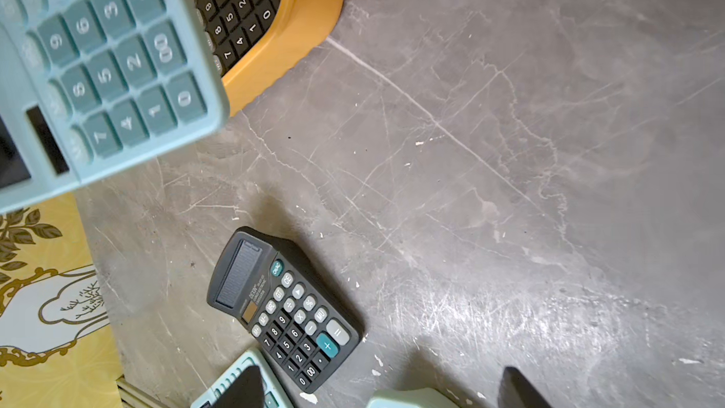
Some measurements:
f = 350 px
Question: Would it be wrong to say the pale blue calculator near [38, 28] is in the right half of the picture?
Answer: yes

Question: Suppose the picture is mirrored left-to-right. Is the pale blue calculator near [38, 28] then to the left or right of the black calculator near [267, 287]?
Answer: right

